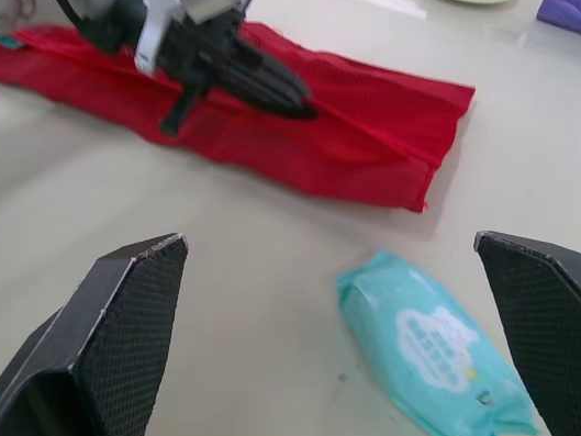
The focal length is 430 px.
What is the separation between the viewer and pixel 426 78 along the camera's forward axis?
349 millimetres

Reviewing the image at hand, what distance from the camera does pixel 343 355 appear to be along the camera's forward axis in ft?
0.66

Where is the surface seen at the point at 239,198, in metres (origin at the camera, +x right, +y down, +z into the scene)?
(-0.032, -0.013, 0.270)

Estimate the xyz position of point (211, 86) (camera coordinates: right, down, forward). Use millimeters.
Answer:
(-51, -85, 274)

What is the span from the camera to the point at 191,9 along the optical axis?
0.23 m

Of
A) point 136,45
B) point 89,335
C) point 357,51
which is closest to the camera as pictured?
point 89,335

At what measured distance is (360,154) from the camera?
11.17 inches

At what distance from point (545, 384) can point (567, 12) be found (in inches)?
20.54

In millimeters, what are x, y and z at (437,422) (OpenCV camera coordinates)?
(59, 82, 170)

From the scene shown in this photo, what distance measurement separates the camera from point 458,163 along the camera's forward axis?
29.6 centimetres

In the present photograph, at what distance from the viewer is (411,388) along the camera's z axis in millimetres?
178

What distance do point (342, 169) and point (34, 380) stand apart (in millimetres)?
236

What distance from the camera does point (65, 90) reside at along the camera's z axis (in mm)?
329

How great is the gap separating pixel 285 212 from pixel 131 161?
0.11 metres

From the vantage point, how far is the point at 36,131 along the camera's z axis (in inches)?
12.15

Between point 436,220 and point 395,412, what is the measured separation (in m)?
0.12

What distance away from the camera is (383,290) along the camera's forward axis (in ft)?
0.68

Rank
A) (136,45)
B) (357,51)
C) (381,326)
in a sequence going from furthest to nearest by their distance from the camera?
1. (357,51)
2. (136,45)
3. (381,326)

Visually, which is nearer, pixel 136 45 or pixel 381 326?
pixel 381 326

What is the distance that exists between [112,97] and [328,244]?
0.20 metres

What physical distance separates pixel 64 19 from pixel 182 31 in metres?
0.08

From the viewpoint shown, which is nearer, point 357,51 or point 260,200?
point 260,200

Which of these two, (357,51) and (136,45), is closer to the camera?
(136,45)
